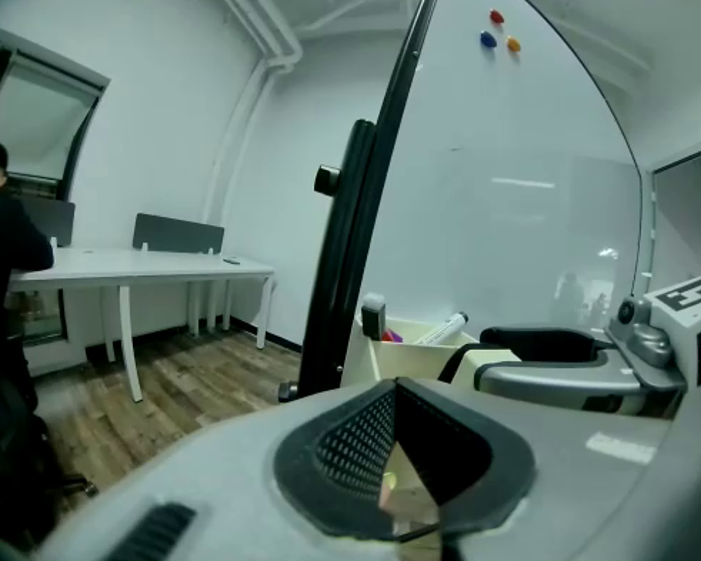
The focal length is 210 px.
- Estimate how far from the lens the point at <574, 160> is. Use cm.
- Looks like 22.8 centimetres.
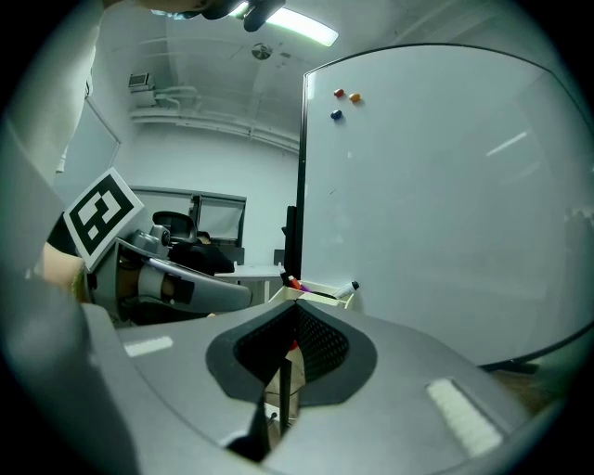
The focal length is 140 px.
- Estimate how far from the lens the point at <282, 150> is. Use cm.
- Looks like 233.8 centimetres.
